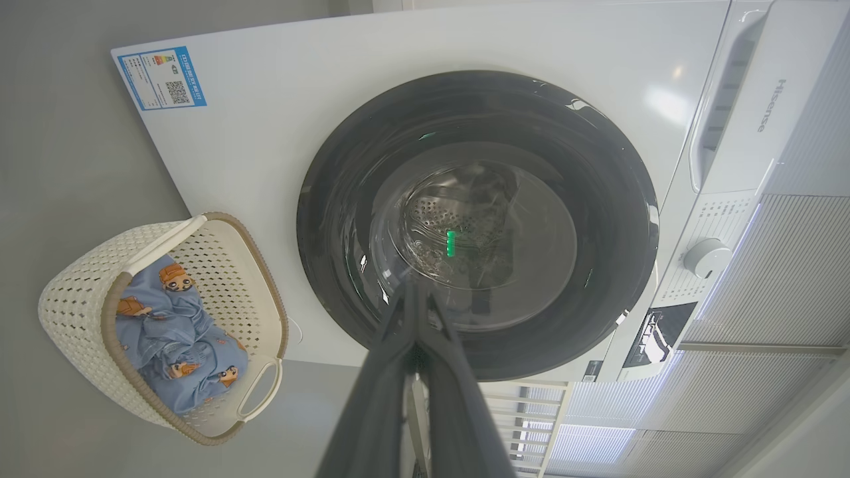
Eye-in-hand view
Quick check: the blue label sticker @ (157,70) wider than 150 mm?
no
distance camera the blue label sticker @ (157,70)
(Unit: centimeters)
It's roughly 37.1 cm from the lens.
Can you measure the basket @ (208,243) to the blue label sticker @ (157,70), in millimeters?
About 231 mm.
